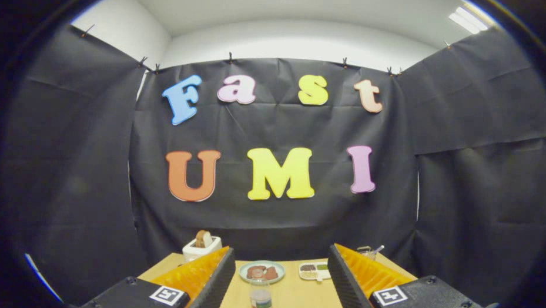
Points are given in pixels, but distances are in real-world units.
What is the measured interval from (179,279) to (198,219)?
943 mm

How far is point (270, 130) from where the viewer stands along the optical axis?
106.8 centimetres

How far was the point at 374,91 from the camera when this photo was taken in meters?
1.16

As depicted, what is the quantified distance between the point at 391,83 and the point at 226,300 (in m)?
1.77

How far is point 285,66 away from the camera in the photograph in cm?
119.4

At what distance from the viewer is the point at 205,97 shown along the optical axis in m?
1.10

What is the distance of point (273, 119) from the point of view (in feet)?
3.56

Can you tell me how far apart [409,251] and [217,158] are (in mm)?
1383

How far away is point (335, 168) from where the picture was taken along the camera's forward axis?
39.87 inches

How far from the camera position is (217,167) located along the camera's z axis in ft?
3.25

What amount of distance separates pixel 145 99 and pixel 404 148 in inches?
69.16

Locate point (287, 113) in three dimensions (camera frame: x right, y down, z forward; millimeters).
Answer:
(83, -269, 1099)

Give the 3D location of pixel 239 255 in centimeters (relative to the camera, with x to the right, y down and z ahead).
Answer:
(-18.4, 60.1, 86.2)

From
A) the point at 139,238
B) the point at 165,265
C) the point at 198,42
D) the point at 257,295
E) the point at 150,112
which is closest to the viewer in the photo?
the point at 257,295

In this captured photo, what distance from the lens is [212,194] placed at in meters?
0.95

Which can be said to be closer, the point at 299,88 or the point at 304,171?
the point at 304,171

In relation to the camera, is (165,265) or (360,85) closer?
(165,265)
